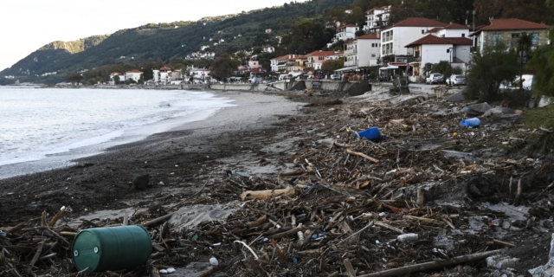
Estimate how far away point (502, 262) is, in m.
5.707
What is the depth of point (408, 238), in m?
6.777
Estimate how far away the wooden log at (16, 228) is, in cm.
671.5
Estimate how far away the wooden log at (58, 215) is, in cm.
758.6
